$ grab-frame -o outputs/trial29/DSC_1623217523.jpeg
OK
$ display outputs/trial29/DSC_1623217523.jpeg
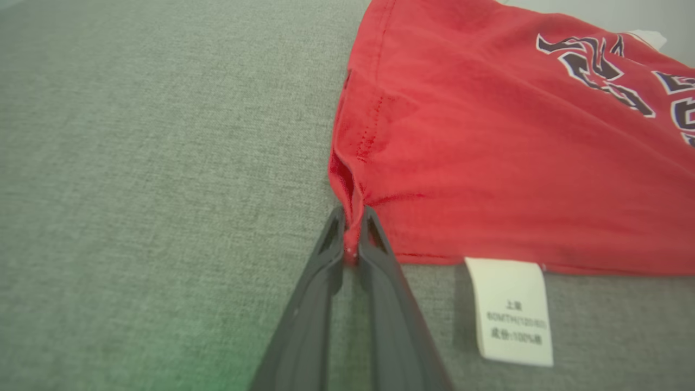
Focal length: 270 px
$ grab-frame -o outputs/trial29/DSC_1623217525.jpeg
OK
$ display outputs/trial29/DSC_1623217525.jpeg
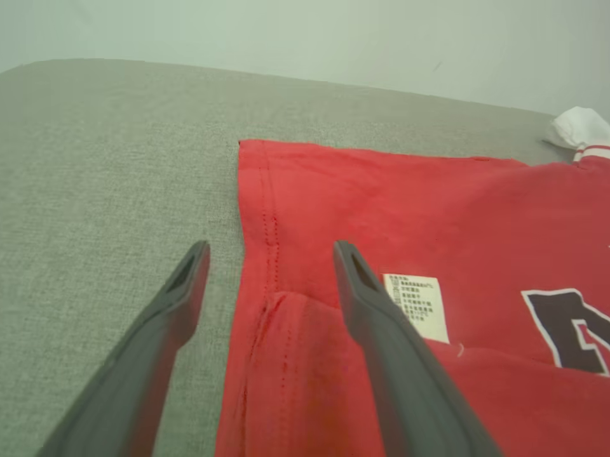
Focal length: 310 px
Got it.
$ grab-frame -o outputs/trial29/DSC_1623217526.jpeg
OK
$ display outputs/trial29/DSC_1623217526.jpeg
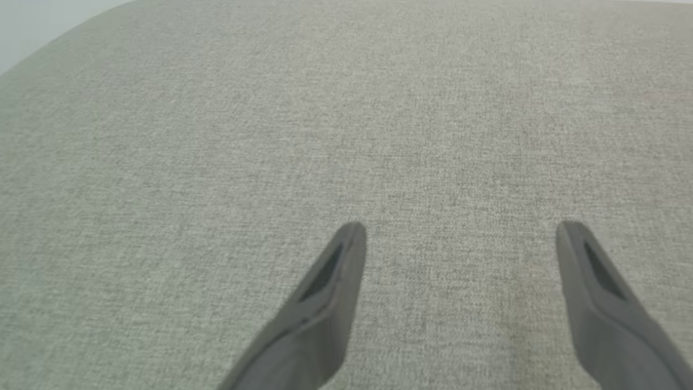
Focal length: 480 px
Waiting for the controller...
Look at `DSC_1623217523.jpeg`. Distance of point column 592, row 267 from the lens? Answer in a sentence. That's 0.106 metres.
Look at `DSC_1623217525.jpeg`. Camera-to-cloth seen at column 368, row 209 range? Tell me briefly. About 0.199 metres from the camera.
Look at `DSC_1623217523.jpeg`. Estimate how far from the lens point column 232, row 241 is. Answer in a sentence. It's about 0.095 metres away.
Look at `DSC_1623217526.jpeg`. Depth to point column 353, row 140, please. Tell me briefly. Approximately 0.227 metres.
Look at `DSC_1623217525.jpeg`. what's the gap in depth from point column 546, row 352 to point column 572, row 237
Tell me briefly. Something like 0.055 metres.
